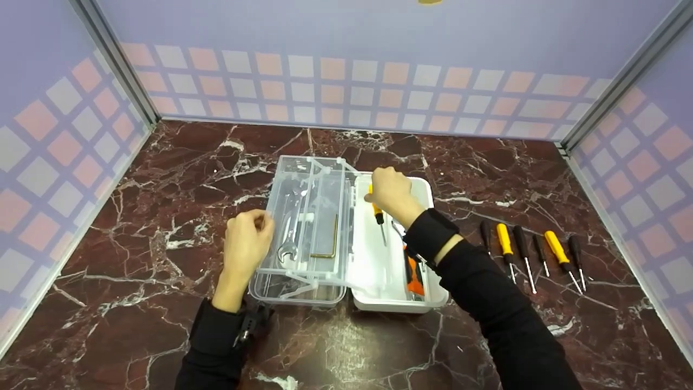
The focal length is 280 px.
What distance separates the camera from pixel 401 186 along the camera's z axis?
454mm

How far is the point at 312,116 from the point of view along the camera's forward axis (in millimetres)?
805

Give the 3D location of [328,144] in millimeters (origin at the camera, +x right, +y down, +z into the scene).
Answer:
(-55, -150, 756)

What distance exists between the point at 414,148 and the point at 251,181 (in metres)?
0.427

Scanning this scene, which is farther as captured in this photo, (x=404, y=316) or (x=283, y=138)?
(x=283, y=138)

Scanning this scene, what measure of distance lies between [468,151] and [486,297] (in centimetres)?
52.5

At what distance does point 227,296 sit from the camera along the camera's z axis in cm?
36.8

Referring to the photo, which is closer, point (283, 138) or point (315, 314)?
point (315, 314)

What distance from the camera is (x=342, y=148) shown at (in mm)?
752

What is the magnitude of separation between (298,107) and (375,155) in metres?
0.256

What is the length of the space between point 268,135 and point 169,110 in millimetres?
300

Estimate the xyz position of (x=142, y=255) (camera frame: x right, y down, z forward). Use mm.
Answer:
(-392, 104, 540)

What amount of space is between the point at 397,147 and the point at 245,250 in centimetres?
50.8

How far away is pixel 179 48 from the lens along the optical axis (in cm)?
67.2

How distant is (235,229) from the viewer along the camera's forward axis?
0.399 metres

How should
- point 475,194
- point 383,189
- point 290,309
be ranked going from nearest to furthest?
point 383,189
point 290,309
point 475,194

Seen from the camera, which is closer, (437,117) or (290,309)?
(290,309)

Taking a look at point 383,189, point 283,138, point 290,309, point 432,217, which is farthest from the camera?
point 283,138

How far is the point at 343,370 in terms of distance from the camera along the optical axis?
44.5 cm

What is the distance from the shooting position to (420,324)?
496 millimetres

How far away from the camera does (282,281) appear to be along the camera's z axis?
0.531 meters

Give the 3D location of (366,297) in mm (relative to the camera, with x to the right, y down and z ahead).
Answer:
(26, 151, 443)

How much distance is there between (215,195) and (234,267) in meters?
0.310
